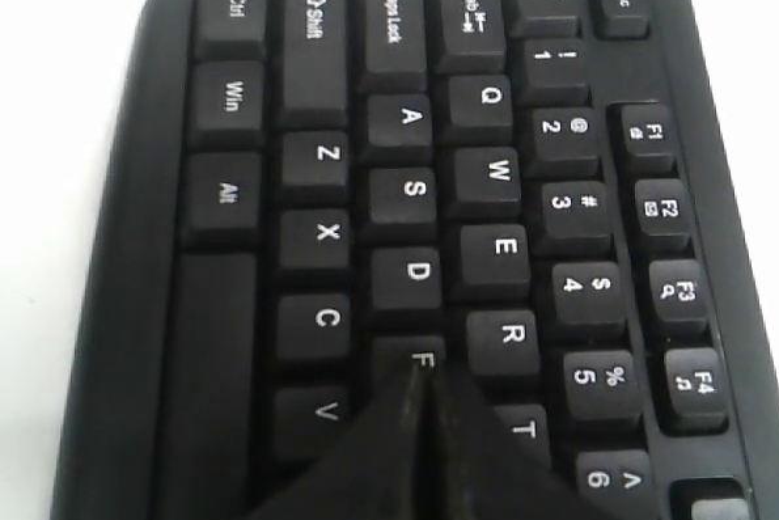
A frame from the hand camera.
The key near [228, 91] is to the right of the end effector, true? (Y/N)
N
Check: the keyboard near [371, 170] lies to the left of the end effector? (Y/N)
Y
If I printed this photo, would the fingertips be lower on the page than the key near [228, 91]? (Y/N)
Y
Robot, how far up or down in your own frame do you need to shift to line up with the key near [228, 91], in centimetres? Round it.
Up by 6 cm
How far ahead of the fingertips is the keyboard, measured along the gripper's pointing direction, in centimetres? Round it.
4 cm
